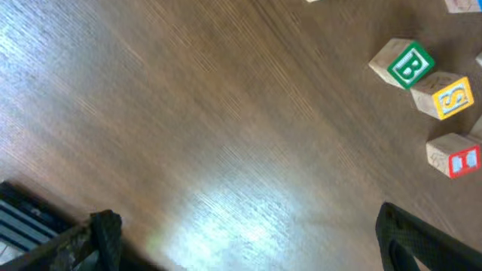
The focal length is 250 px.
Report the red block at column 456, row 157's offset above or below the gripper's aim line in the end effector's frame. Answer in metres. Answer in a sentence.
Go 0.055 m down.
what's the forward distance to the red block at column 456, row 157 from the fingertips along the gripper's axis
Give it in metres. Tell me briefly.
Around 0.140 m to go.
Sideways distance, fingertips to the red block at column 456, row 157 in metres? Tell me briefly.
Maybe 0.217 m right.
